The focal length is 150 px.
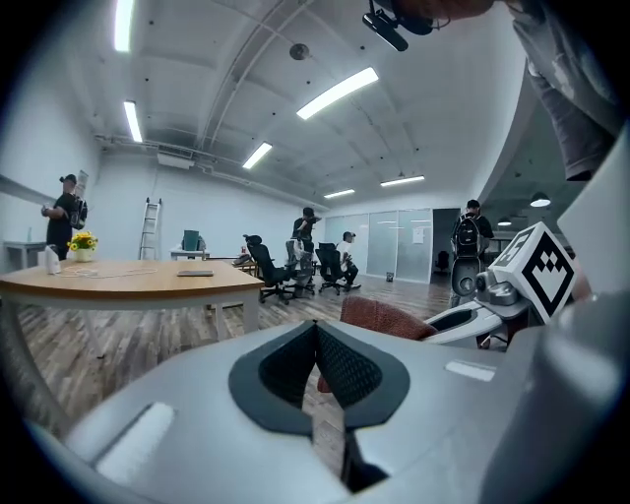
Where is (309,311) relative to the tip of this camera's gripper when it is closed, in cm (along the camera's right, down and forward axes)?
(-5.9, 82.3, 188.8)

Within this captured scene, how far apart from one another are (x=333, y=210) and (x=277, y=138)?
399.4cm

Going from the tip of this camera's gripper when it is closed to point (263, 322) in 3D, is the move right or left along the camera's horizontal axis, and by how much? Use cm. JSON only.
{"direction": "left", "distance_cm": 59.3}

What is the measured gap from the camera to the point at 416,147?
303.8cm

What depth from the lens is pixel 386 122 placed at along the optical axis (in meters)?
2.50

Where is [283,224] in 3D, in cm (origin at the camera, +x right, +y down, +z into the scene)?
(-110.2, -92.3, 550.4)

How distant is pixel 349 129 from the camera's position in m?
2.93

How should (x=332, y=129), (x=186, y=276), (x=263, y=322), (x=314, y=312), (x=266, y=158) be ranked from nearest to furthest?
(x=186, y=276) < (x=263, y=322) < (x=314, y=312) < (x=332, y=129) < (x=266, y=158)

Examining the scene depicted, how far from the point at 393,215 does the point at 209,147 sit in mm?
6047

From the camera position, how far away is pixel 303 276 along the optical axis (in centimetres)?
262.0

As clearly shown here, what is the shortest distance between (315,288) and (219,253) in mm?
2991

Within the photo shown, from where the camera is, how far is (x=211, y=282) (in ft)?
1.69

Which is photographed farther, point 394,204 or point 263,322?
point 394,204

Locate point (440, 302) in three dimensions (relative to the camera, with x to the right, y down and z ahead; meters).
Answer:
(2.412, 1.014, 2.228)

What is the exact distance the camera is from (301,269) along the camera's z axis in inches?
103.62

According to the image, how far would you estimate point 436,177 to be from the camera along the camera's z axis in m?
3.61

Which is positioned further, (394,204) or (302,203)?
(302,203)

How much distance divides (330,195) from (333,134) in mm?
2384

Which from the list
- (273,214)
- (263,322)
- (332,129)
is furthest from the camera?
(273,214)

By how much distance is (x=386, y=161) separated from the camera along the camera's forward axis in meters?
4.03

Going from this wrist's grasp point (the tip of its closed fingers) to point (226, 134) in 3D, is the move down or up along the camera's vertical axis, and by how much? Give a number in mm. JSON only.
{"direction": "up", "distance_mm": 2997}

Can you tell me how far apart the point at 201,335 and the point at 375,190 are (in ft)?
20.21

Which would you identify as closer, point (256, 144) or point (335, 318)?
point (335, 318)

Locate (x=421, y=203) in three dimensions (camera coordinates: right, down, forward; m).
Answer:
(3.461, -1.473, 4.026)

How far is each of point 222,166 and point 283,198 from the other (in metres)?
2.46

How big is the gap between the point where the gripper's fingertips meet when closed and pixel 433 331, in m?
0.12

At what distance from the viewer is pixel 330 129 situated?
2.99 meters
